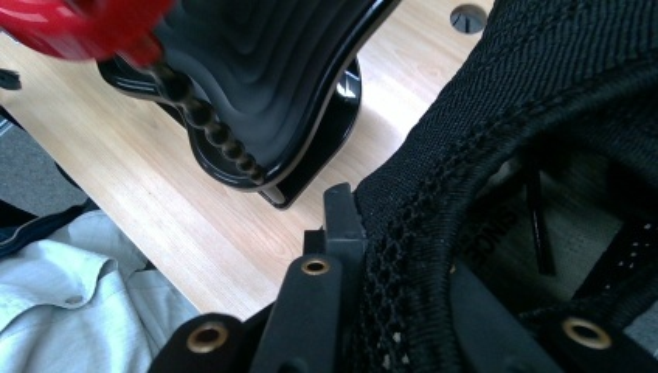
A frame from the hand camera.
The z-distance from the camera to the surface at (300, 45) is 0.29 metres.
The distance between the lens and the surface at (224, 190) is 0.43 metres.
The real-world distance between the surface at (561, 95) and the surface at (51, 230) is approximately 0.66 metres.
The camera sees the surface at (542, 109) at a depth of 0.07 metres.
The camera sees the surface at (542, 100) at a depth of 0.07 metres.
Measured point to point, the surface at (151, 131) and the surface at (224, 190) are 0.14 metres apart.
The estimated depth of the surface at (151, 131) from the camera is 0.46 metres.
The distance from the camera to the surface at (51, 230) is 0.52 metres.
